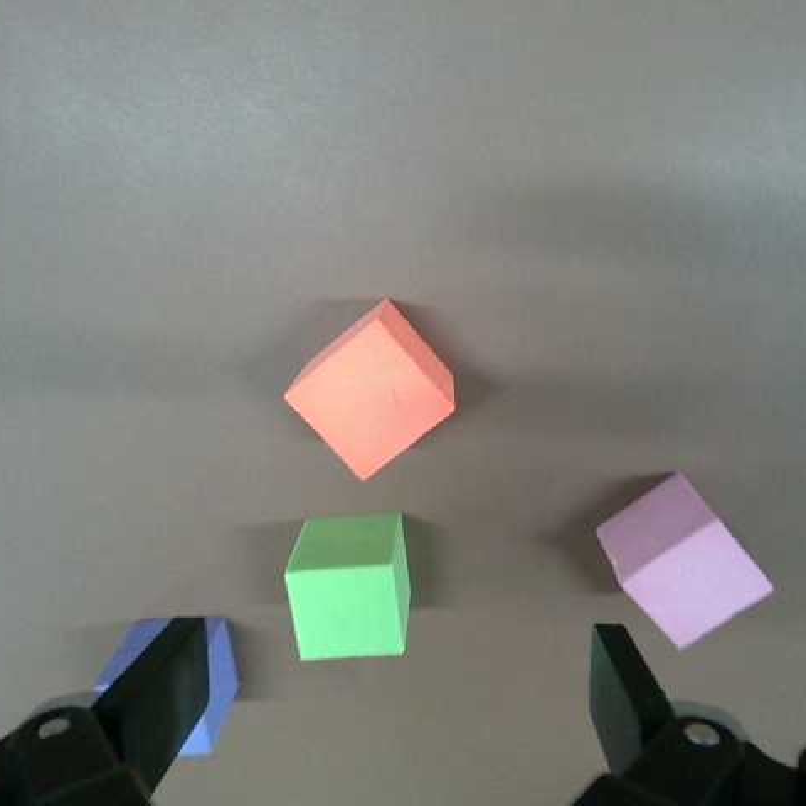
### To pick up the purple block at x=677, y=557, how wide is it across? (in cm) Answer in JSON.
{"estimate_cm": 8.2}

